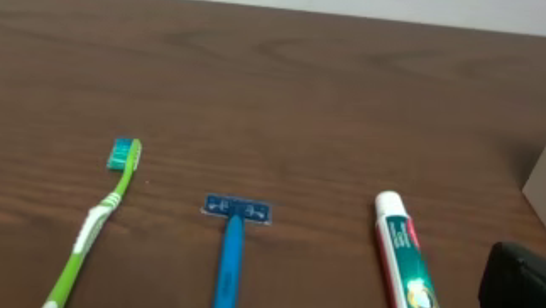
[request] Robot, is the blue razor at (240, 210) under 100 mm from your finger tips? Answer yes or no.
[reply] no
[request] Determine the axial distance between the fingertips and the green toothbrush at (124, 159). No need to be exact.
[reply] Approximately 0.23 m.
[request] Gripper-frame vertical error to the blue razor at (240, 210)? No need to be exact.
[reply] Down 0.14 m.
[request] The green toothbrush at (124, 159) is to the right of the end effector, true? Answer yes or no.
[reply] no
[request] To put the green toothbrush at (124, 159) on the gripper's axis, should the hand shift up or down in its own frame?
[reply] Down.
